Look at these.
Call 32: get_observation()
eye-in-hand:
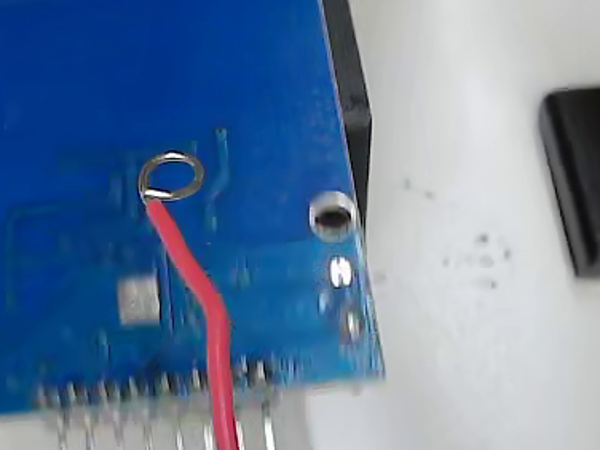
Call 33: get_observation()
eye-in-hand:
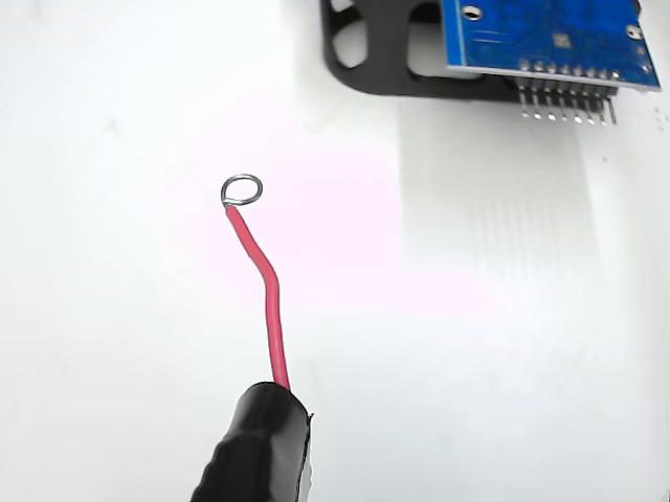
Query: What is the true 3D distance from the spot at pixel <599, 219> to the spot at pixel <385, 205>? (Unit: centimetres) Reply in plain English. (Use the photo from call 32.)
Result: Approximately 5.4 centimeters.
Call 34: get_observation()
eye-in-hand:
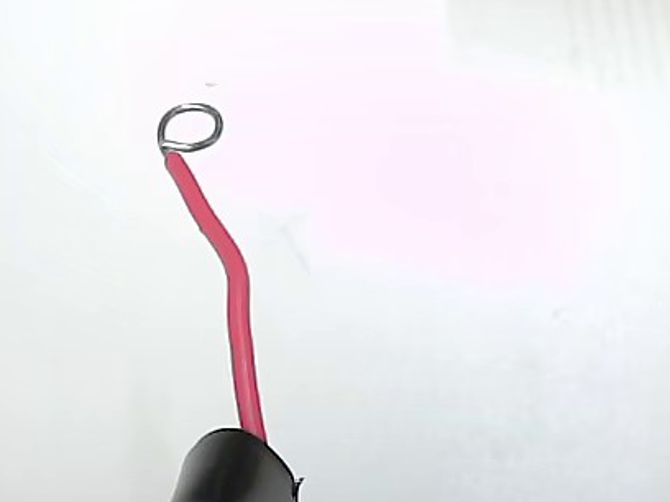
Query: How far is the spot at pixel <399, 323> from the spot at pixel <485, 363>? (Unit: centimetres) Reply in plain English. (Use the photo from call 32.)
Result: 2.3 centimeters or so.
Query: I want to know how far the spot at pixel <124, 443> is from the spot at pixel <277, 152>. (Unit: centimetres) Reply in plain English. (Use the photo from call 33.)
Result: The distance is about 15.6 centimeters.
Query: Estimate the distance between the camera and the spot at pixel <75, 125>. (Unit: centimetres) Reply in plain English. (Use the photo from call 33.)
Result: Roughly 36.3 centimeters.
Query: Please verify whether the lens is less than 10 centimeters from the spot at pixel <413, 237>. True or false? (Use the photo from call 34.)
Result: False
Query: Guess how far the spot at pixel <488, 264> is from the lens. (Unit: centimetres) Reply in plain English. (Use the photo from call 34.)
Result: Approximately 25.4 centimeters.
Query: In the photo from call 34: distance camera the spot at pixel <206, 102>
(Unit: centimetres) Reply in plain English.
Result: I'd say 27.5 centimeters.
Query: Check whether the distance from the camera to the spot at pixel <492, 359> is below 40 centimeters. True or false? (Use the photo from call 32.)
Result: True
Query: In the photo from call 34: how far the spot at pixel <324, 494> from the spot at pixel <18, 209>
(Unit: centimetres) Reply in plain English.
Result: I get 10.1 centimeters.
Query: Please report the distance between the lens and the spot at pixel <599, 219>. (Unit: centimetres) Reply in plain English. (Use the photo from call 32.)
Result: I'd estimate 25.8 centimeters.
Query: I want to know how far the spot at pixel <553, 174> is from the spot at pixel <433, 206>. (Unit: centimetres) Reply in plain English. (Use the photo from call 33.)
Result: They're about 6.1 centimeters apart.
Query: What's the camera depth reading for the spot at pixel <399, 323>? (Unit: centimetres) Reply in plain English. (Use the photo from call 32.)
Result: Around 26.2 centimeters.
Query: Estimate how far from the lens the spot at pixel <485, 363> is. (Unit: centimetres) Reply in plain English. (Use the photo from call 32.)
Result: 25.6 centimeters from the camera.
